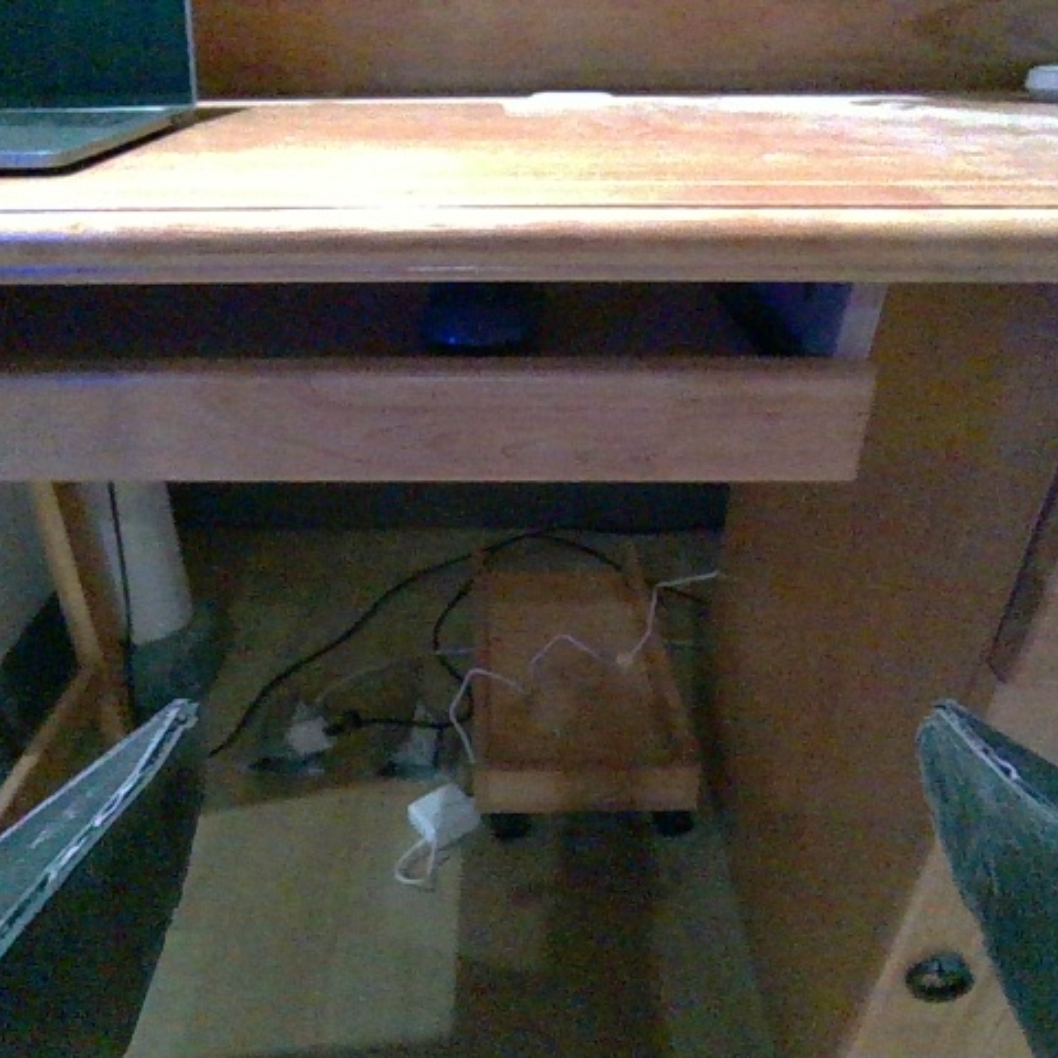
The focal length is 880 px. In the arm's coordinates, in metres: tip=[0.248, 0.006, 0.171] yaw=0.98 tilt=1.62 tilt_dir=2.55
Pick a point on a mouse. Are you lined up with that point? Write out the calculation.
Mouse: at (479, 320)
Going straight down, the gripper lands at: (552, 736)
Gap right in the picture ≈ -0.012 m
Gap up in the picture ≈ 0.278 m
Picture right, in the arm's axes = (cos(yaw), sin(yaw)) = (cos(0.98), sin(0.98)) = (0.557, 0.830)
Picture up, in the arm's axes = (-sin(yaw), cos(yaw)) = (-0.830, 0.557)
Move = gap right · picture right + gap up · picture up = -0.012 · (0.557, 0.830) + 0.278 · (-0.830, 0.557) = (-0.237, 0.145) m
Target = tip + move = (0.248, 0.006) + (-0.237, 0.145) = (0.011, 0.151) m
Length of the move = √((-0.237)² + 0.145²) = 0.278 m
Lined up (within 0.02 m)? 0.278 ≥ 0.02, so no
